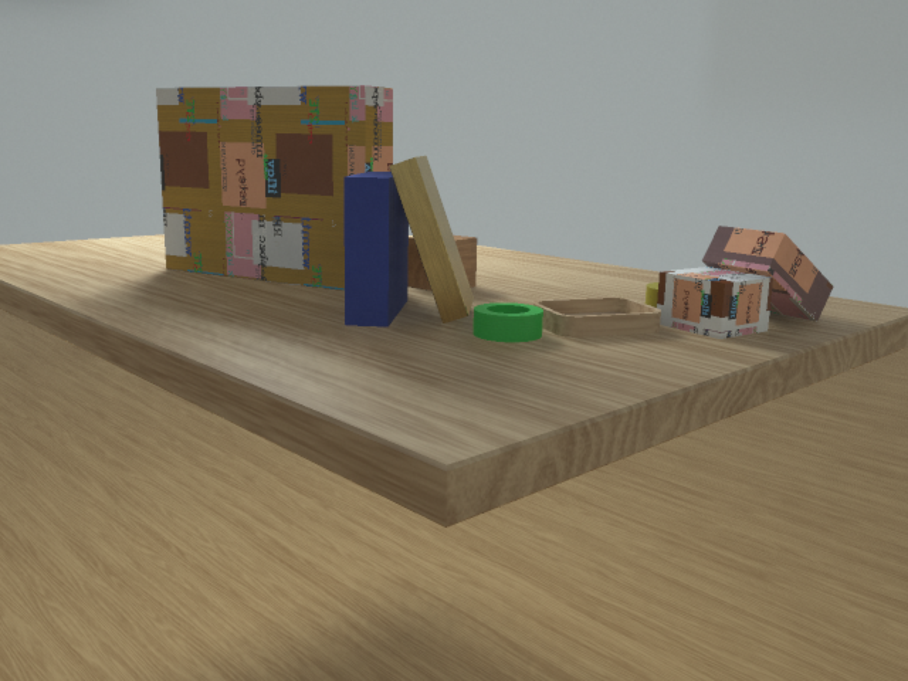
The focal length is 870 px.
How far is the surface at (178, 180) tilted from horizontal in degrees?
90
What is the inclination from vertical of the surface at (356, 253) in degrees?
0
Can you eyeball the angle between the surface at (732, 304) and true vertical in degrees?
0
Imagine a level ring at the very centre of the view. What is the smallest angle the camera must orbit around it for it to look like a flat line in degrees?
13
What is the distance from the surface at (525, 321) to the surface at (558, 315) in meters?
0.035
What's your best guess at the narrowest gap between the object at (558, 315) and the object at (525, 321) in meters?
0.009
